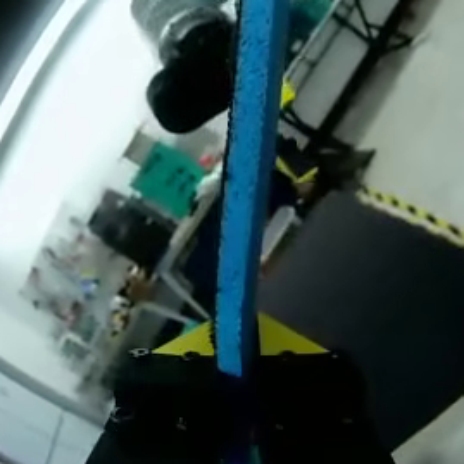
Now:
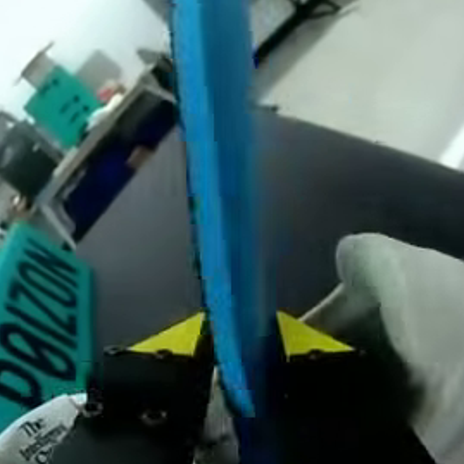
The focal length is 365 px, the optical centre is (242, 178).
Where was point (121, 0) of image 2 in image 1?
hidden
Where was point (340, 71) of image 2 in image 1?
[426, 107]
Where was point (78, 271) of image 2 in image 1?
hidden
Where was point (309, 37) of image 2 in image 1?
[389, 74]
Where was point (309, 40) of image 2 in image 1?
[390, 78]
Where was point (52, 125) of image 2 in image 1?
[161, 197]
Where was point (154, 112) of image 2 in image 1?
hidden
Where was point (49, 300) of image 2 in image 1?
hidden
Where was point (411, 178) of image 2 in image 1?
out of view
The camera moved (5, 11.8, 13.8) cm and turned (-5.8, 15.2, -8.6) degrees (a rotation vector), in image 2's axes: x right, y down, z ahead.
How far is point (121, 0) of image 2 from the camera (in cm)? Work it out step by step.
In image 1: hidden, so can't triangulate
Estimated depth ≈ 258.7 cm
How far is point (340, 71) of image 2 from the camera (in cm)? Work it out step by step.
In image 1: (426, 107)
Lens distortion: too large to triangulate
Estimated depth ≈ 209.0 cm
